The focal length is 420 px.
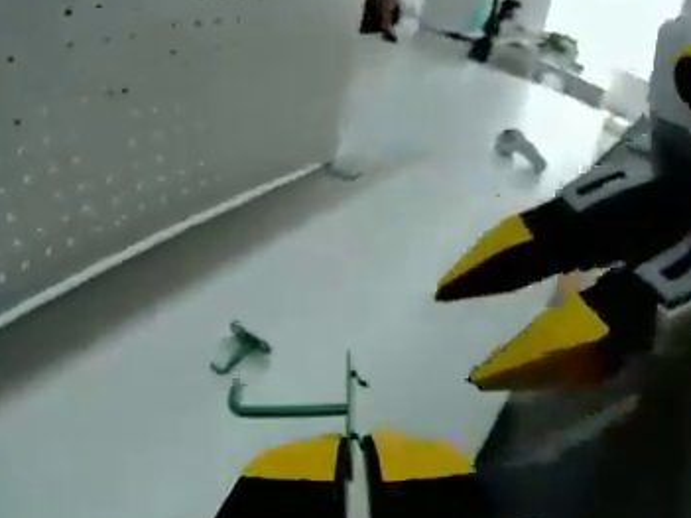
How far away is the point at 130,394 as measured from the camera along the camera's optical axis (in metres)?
0.288

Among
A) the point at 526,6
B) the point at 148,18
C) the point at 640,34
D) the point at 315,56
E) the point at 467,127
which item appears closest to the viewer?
the point at 148,18

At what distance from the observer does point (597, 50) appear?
3.933m

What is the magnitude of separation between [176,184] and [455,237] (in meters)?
0.350

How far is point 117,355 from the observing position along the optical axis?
0.312 m

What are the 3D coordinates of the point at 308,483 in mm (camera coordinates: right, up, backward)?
(-8, -47, -79)

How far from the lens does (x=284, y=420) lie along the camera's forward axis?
301 millimetres

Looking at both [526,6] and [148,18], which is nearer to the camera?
[148,18]

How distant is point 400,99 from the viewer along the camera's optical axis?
991mm

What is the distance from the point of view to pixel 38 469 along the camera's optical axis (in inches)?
8.46

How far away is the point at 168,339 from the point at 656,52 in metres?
0.388

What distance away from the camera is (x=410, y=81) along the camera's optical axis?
1172 millimetres

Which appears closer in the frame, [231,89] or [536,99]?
[231,89]

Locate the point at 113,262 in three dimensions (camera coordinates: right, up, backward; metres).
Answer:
(-0.242, -0.007, -0.390)

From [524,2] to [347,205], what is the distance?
5.247 meters

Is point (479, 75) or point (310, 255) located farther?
point (479, 75)

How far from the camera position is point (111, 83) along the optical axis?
29.4 cm

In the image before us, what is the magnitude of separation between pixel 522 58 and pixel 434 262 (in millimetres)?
3138

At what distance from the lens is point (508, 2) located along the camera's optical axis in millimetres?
3703

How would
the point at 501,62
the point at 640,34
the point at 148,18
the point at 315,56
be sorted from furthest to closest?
the point at 640,34, the point at 501,62, the point at 315,56, the point at 148,18

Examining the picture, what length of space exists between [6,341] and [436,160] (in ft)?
2.274

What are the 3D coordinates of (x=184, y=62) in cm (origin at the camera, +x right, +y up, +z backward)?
(-15.3, 18.4, -34.3)

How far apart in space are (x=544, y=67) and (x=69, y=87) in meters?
3.447
